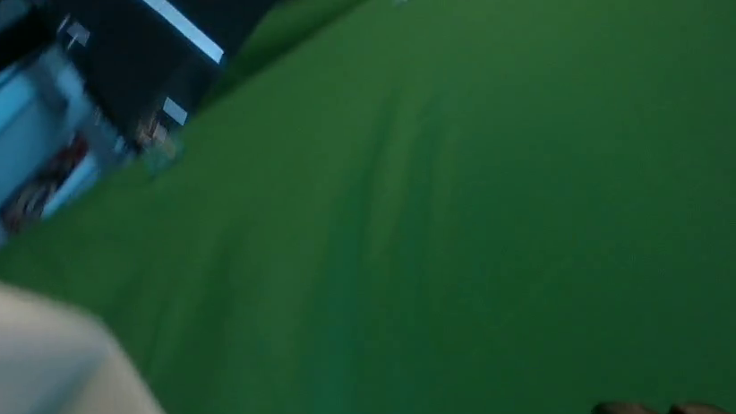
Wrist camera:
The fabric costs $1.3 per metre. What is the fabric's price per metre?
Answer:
$1.3 per metre
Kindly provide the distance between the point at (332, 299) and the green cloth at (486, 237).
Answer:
14.0 cm
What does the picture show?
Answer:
A blurry, tilted close view of a large green cloth-like surface, with a pale object at the lower left and dark and bluish clutter at the upper left.
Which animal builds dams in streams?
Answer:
Beavers build dams in streams using branches and mud.
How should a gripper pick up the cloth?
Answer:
Pinch a raised fold or an edge gently and lift slowly so it doesn't snag.
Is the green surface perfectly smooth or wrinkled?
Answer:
It is slightly wrinkled, with soft creases in it.
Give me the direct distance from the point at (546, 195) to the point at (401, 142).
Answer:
13.1 cm
